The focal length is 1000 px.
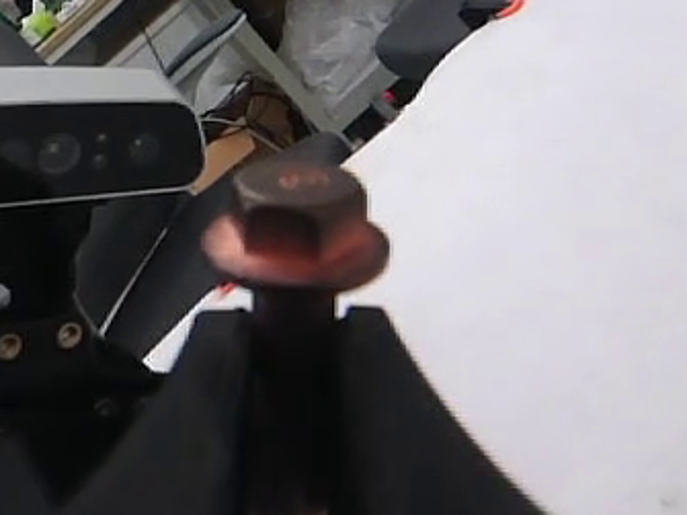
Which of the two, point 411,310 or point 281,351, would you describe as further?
point 411,310

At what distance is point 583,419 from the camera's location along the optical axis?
40.0cm

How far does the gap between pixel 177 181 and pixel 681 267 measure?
0.874 feet

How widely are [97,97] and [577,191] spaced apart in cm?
34.5

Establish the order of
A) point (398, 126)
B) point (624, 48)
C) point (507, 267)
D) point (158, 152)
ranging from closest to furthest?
point (158, 152) < point (507, 267) < point (624, 48) < point (398, 126)

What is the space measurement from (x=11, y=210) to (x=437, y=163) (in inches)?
17.36

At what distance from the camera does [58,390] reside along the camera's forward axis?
0.194 m

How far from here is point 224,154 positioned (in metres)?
2.468

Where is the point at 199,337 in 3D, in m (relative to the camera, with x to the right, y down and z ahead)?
(-0.015, 0.008, 0.109)

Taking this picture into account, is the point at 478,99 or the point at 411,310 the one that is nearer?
the point at 411,310

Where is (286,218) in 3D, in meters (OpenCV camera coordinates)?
(-0.005, -0.004, 0.096)

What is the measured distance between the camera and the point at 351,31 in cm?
261.9

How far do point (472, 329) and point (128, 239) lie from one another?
4.692ft

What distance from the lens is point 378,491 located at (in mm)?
84

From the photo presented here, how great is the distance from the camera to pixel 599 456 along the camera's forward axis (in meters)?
0.382

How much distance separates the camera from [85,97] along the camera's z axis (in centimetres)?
20.4

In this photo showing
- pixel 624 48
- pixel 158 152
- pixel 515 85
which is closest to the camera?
pixel 158 152

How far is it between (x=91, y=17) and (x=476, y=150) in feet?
8.575

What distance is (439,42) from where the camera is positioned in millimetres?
1643

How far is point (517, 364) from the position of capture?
17.58 inches

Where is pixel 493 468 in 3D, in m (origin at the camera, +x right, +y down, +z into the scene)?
(0.012, 0.017, 0.087)

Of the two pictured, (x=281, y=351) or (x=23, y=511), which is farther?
(x=23, y=511)

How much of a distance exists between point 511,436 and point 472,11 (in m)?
0.430
